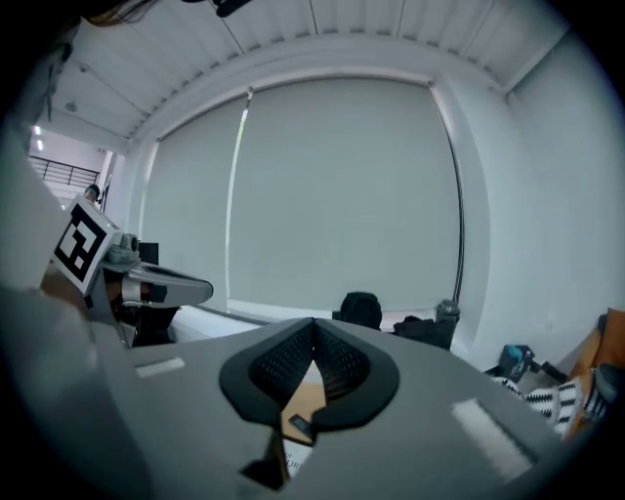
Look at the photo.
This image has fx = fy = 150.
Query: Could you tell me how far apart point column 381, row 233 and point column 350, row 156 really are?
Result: 55.2 centimeters
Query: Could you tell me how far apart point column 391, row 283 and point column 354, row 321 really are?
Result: 35.3 centimeters
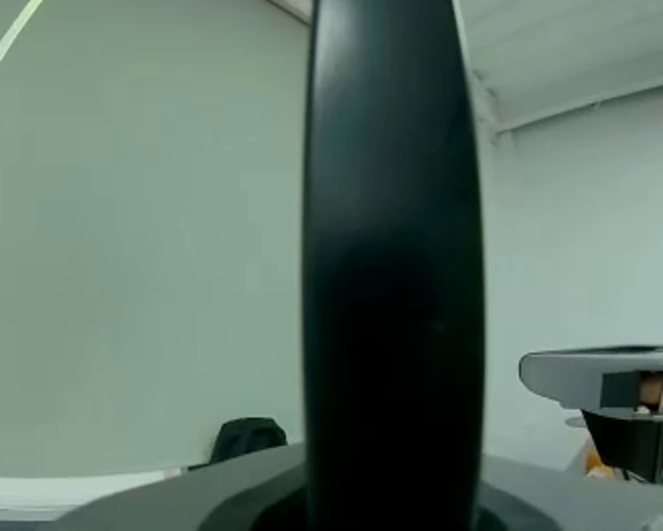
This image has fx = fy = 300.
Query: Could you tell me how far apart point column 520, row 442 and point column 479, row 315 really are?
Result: 242.0 centimeters
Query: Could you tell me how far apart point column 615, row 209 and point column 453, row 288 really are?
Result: 240.9 centimeters
